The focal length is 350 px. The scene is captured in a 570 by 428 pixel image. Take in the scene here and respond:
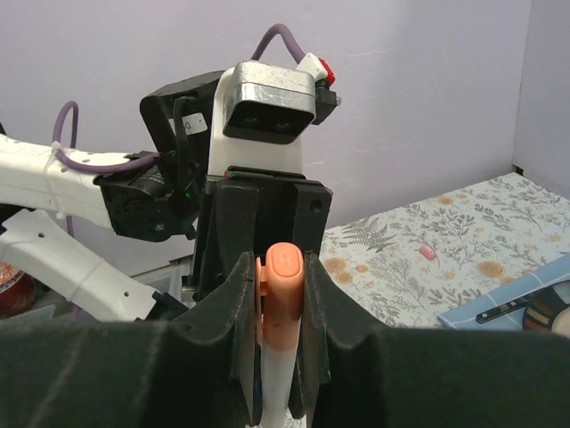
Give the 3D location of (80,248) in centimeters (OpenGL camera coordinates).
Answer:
(-25.5, -3.8, -43.2)

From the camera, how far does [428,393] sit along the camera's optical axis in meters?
0.031

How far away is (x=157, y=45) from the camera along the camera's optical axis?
56.5 centimetres

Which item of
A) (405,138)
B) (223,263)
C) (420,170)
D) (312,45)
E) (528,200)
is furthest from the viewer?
(420,170)

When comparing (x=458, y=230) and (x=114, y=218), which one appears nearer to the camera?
(x=114, y=218)

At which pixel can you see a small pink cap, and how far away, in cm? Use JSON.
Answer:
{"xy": [427, 254], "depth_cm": 61.2}

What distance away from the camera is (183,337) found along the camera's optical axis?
40mm

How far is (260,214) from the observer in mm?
202

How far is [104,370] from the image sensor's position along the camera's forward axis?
0.106ft

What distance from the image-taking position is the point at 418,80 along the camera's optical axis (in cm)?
69.4

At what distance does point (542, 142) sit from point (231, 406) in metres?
0.872

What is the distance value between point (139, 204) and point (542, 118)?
78.7 centimetres

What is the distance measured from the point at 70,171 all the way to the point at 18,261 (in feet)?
0.566

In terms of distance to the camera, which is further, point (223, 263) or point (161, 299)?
point (161, 299)

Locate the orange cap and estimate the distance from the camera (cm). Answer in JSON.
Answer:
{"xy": [283, 295], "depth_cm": 12.1}

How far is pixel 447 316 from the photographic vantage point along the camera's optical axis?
0.492 metres

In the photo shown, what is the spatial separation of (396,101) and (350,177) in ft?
0.598

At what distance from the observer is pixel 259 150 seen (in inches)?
7.86

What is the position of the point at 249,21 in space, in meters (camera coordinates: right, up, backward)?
(-0.059, 0.326, -0.578)
